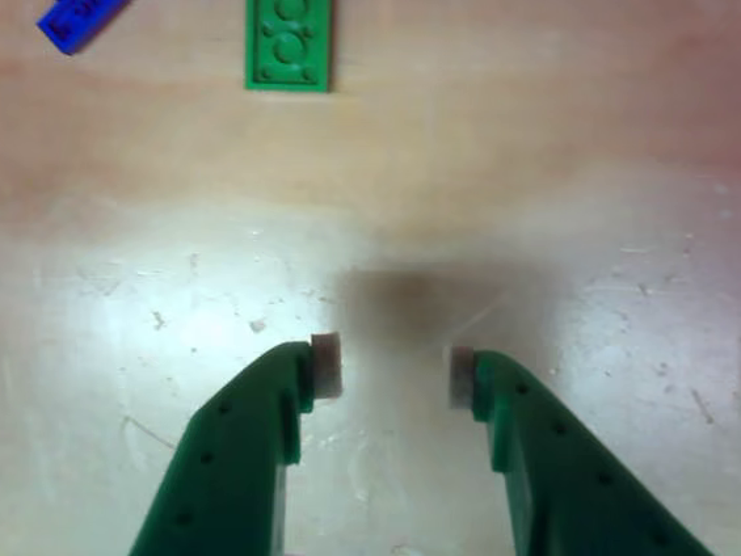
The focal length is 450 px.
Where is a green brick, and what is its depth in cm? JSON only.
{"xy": [270, 17], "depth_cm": 13.7}
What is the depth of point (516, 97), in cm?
13.8
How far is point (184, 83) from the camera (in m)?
0.144
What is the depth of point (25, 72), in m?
0.147
